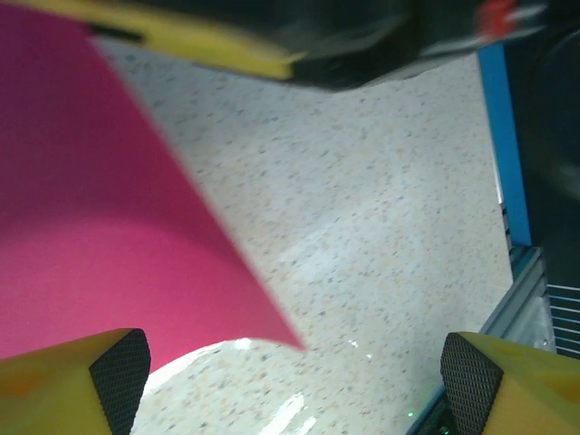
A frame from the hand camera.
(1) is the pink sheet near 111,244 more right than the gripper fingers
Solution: no
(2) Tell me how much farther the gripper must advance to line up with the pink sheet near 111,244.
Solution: ~0.066 meters
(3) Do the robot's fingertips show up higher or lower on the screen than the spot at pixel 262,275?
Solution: lower
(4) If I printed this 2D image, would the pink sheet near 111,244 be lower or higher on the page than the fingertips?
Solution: higher
